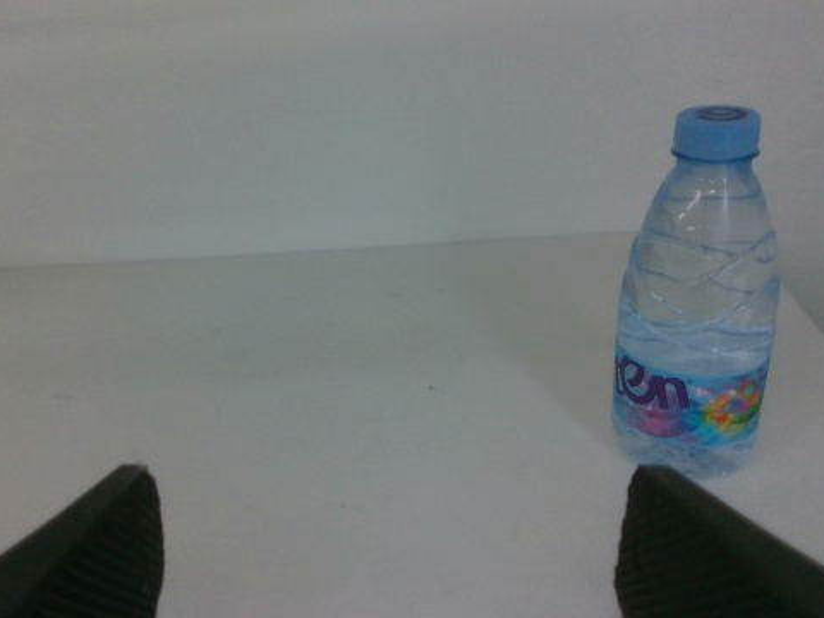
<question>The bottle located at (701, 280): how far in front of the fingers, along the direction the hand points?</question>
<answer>roughly 20.1 cm</answer>
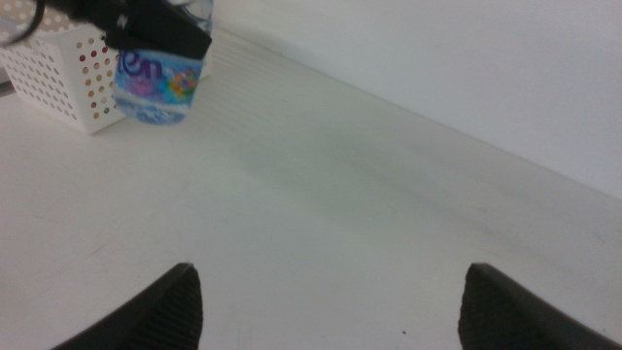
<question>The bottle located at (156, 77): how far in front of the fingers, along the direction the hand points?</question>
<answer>roughly 23.0 cm</answer>
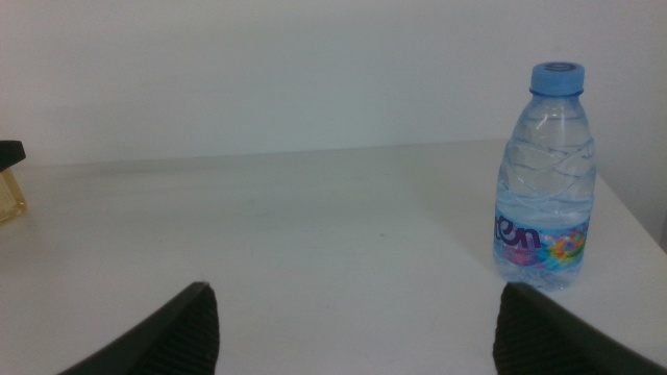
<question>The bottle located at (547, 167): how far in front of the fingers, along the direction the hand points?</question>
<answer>roughly 20.0 cm</answer>
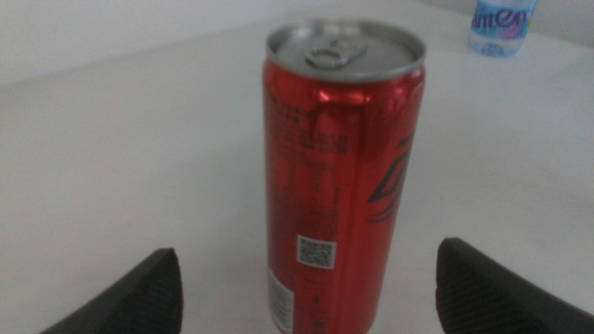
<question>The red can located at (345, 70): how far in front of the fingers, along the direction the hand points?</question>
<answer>roughly 3.6 cm</answer>
